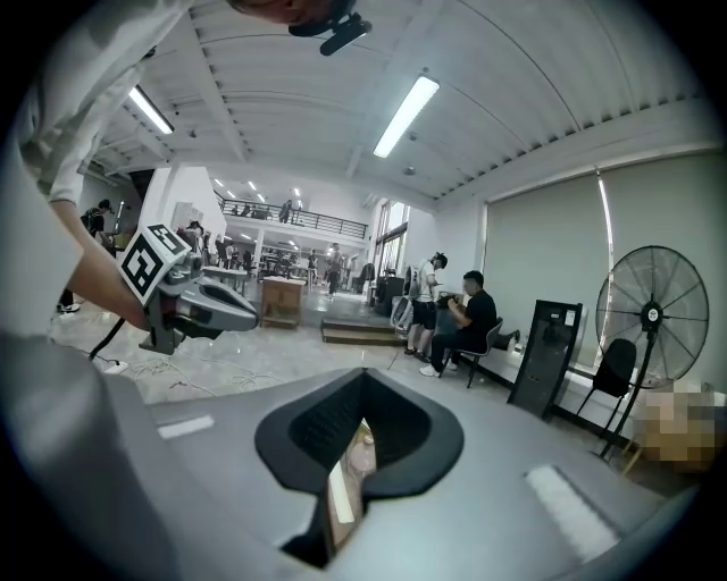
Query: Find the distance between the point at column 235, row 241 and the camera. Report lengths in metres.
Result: 4.15 metres
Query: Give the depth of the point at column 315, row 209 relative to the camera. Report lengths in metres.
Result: 4.37 metres
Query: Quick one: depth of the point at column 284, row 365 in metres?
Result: 1.54 metres
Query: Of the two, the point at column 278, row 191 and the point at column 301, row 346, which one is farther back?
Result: The point at column 278, row 191
